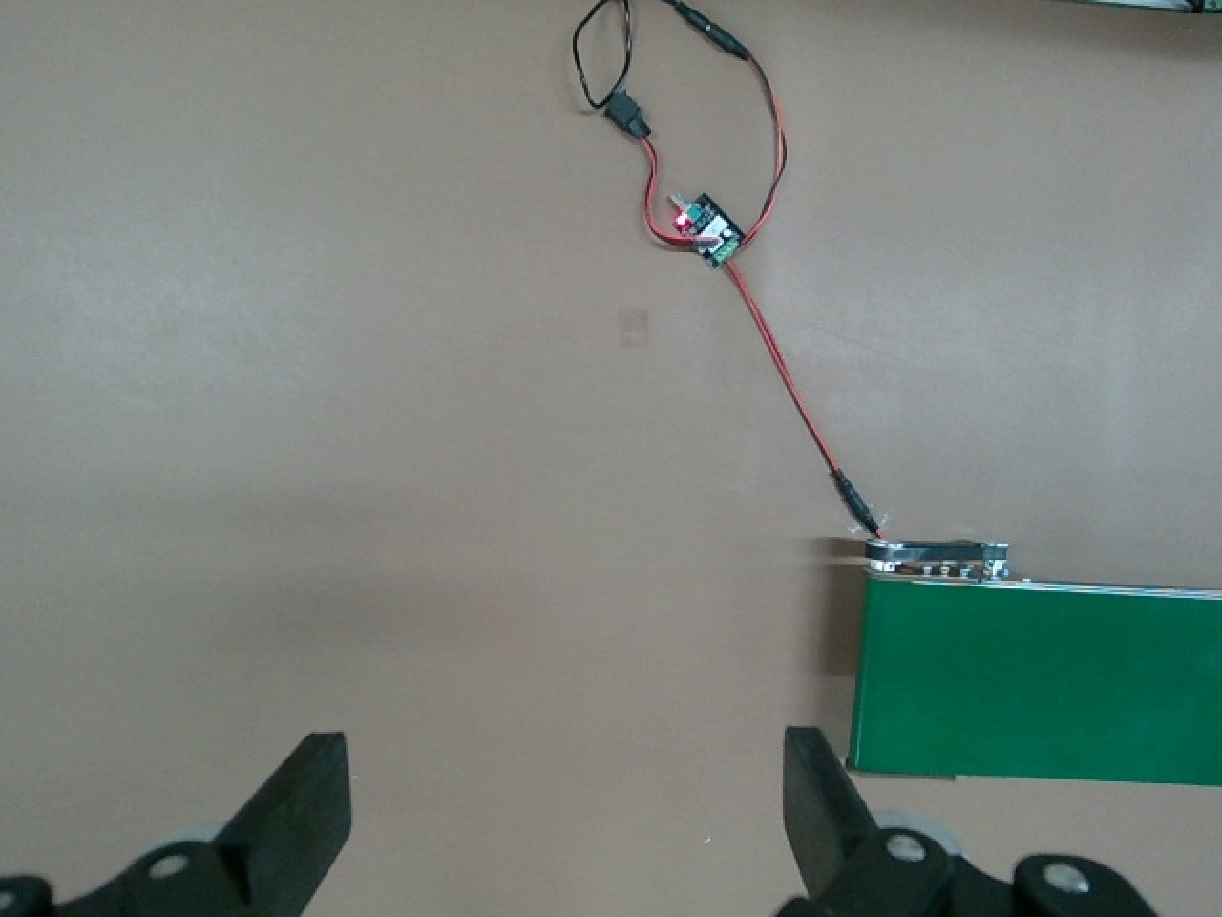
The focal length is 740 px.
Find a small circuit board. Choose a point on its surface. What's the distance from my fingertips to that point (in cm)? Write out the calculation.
Where the fingertips would meet: at (570, 746), depth ≈ 16.4 cm
Small circuit board: at (701, 220), depth ≈ 57.6 cm
Ahead = object depth − fingertip depth = 57.6 − 16.4 = 41.2 cm
Right of the fingertips ≈ 7.6 cm
Down from the fingertips ≈ -25.4 cm
Total distance = √(ahead² + right² + down²) = √(41.2² + 7.6² + (-25.4)²) = 49.0 cm
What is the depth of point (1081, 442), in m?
0.611
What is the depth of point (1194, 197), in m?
0.595
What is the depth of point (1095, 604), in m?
0.551
